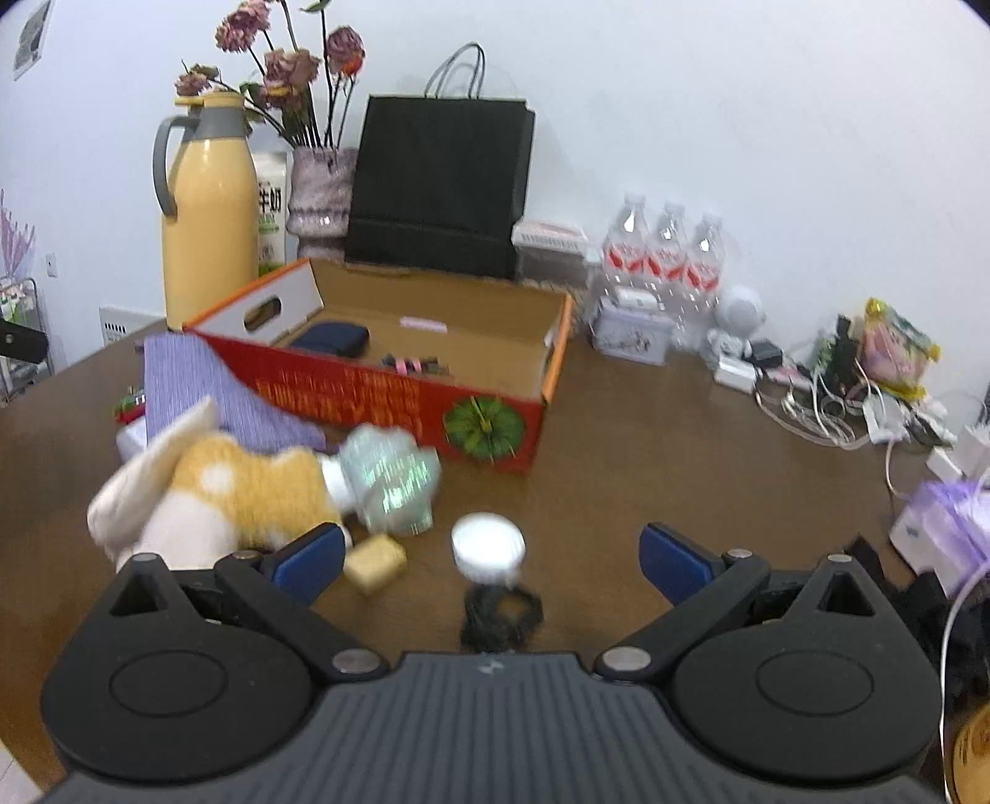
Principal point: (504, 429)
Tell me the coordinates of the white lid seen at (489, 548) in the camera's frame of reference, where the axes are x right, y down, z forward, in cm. (-0.3, 7.4, 24.9)
